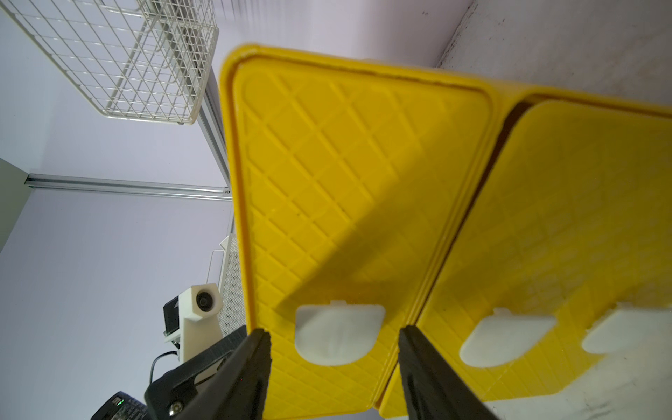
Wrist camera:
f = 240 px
(1) the depth at pixel (602, 42), in inches?
Solution: 6.5
(2) Is pixel (561, 40) nearer to the point the photo was taken from than pixel (527, 133)?
Solution: no
(3) From the camera, how far is the white handle at (339, 337), in inches?
Solution: 3.8
(4) Let me check the distance from pixel (561, 40) to the white handle at (339, 337). Give it in inches.
Solution: 10.7
